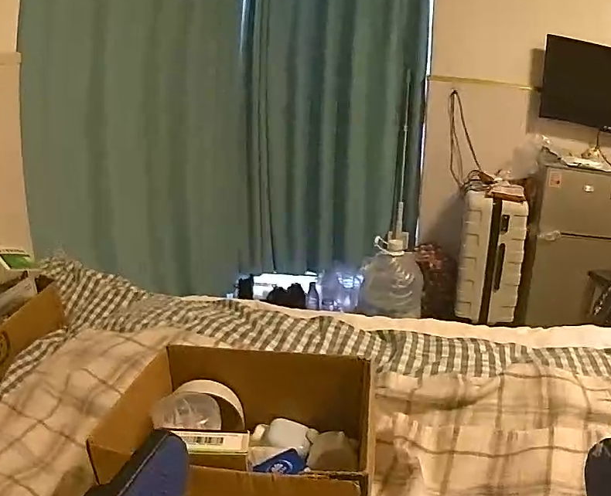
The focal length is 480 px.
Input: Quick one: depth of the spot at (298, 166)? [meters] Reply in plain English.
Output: Approximately 2.56m.
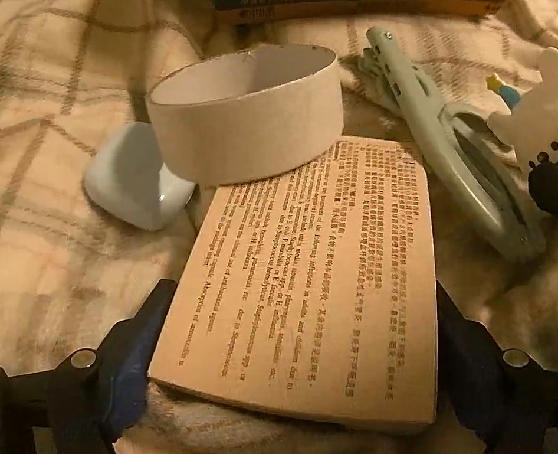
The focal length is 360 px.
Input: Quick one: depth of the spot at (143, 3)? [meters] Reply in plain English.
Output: Approximately 0.17m.
